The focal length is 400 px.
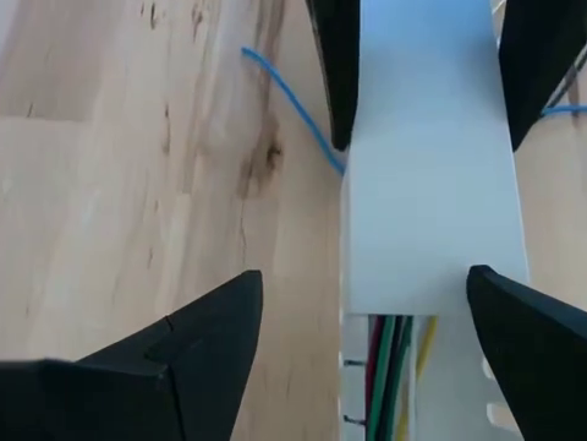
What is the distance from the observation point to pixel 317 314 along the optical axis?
4.96 inches

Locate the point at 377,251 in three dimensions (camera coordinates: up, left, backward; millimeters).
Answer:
(-8, -21, -98)

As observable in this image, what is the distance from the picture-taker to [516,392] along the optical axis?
73mm

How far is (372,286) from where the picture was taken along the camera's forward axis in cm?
9.6

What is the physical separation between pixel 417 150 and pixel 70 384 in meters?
0.09

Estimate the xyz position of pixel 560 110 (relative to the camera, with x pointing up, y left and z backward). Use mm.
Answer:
(40, -98, -138)

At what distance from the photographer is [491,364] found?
0.273ft

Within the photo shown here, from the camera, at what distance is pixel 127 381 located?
0.05 m

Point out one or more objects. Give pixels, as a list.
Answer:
- cables (387,369)

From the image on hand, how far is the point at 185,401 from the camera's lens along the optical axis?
0.06 metres

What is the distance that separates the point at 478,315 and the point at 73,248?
124mm

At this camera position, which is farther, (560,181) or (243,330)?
(560,181)

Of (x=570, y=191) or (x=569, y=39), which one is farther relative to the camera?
(x=570, y=191)

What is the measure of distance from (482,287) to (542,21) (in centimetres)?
6.5

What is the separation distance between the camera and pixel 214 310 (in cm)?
8.0

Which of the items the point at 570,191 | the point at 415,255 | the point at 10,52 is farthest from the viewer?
the point at 10,52

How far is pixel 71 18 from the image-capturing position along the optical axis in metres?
0.16

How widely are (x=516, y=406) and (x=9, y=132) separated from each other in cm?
17.3
